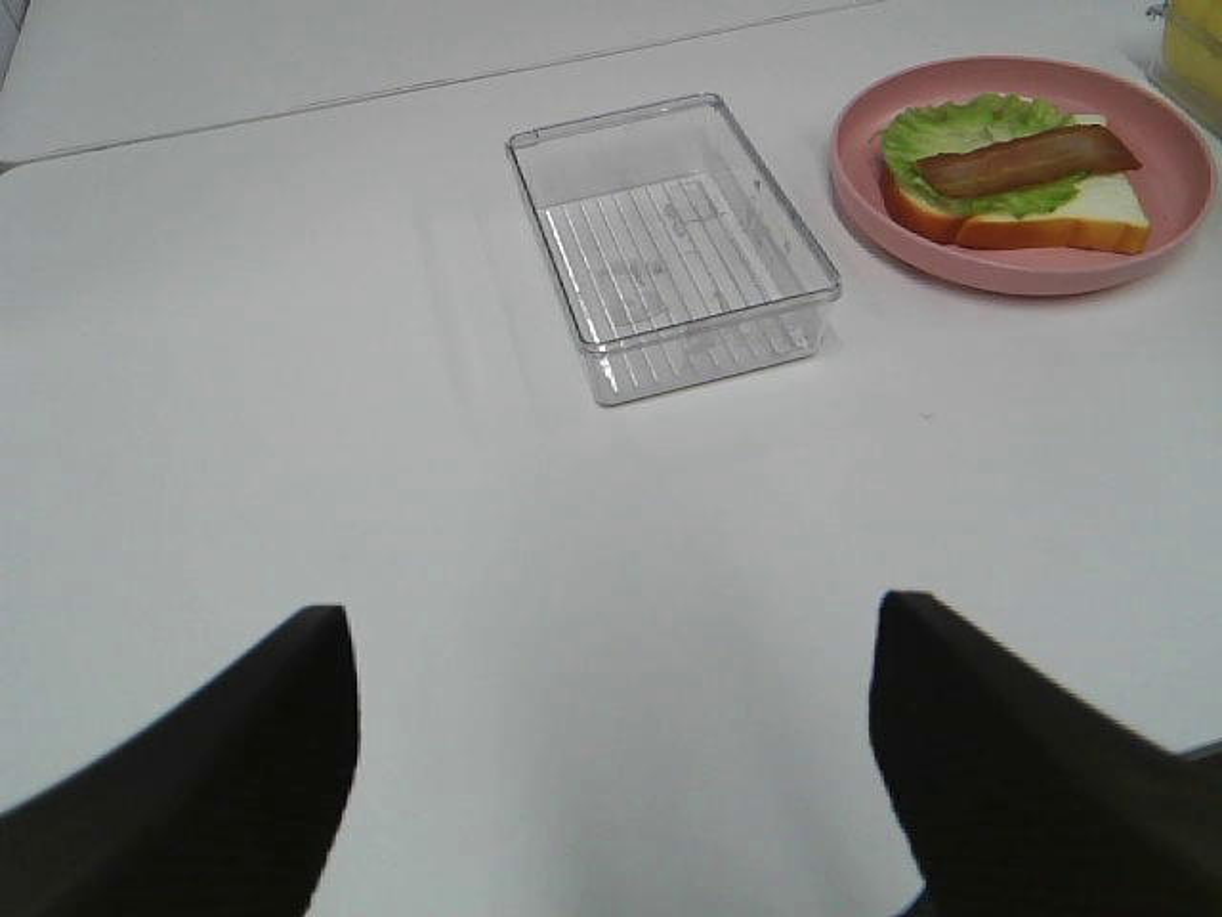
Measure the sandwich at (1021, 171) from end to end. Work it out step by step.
Actual span ≈ 13.3 cm
Edges: (884, 168), (1128, 175)
Apparent span = √((1128 - 884)² + (175 - 168)²) = 244 px
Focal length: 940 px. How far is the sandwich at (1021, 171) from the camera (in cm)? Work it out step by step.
Depth = focal length · actual span / apparent span = 940 · 13.3 / 244 = 51.2 cm
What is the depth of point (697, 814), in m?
0.345
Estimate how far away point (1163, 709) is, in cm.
36.2
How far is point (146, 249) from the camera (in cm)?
58.3
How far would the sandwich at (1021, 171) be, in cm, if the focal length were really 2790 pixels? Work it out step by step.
Depth = focal length · actual span / apparent span = 2790 · 13.3 / 244 = 152.1 cm
